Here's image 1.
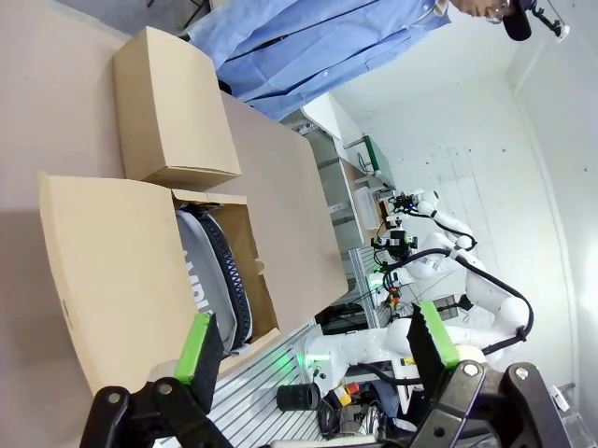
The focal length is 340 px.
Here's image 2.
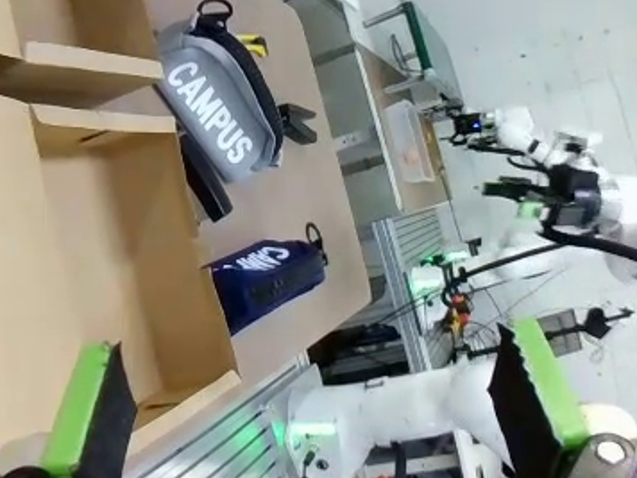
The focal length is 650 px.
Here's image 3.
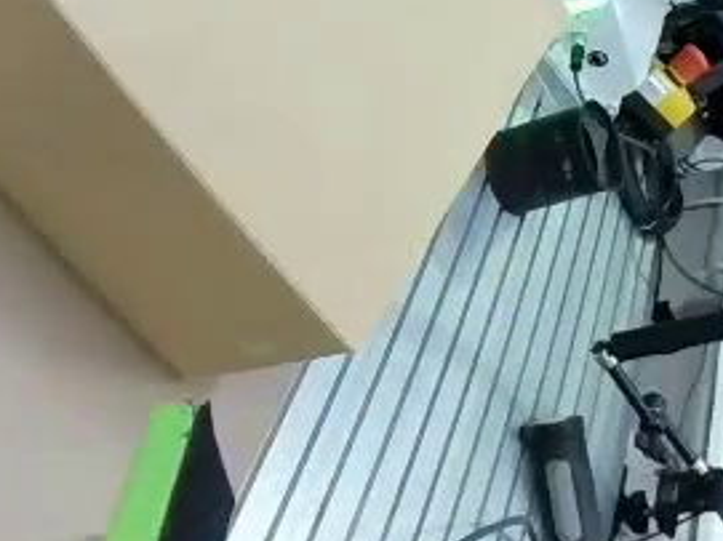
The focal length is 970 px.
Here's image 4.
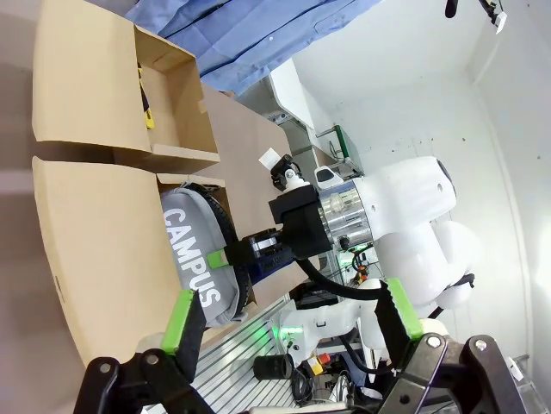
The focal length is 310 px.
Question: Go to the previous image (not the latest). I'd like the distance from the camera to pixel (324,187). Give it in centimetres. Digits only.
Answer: 31.7

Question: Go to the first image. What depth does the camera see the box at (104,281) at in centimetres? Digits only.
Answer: 26.7

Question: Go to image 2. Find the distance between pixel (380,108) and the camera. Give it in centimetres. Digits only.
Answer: 206.2

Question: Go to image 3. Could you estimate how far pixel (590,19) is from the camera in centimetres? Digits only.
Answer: 91.6

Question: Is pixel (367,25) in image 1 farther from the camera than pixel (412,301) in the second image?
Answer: No.

